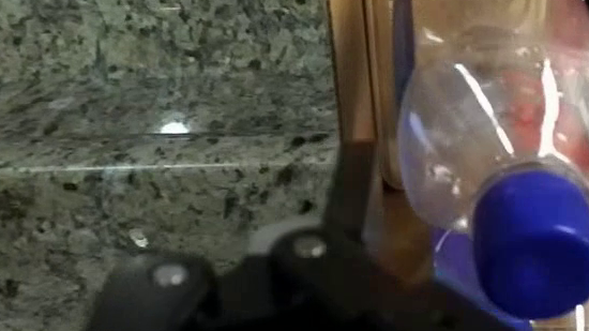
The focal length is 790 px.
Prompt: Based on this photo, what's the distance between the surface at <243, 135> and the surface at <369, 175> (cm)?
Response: Straight line: 33.4 cm.

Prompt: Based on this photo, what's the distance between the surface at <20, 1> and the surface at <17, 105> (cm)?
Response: Straight line: 6.7 cm.

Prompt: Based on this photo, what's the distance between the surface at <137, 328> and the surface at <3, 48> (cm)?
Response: Straight line: 50.5 cm.

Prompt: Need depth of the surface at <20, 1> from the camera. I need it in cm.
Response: Somewhere near 54.7 cm.

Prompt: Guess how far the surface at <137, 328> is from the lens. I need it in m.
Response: Looks like 0.104 m.

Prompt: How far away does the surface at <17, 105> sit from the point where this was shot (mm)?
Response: Looks like 554 mm.

